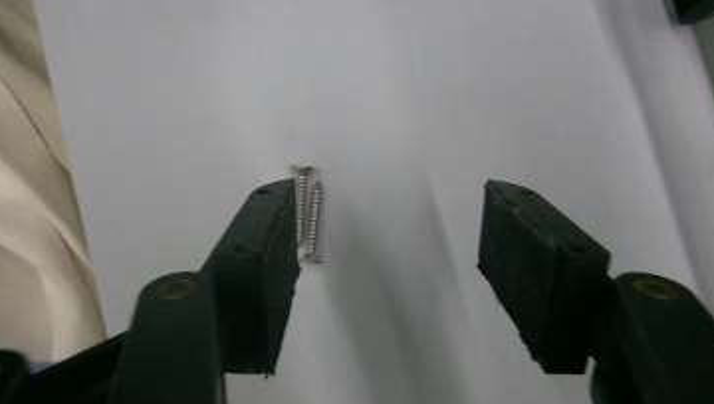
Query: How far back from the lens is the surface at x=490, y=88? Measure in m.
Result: I'd estimate 0.129 m.
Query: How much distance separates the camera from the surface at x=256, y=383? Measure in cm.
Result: Its depth is about 13.1 cm.
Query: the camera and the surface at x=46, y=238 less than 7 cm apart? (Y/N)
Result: N
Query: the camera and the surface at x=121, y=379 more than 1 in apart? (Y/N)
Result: Y
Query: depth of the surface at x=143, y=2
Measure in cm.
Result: Roughly 13.6 cm.
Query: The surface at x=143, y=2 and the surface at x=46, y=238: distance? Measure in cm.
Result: I get 10.7 cm.
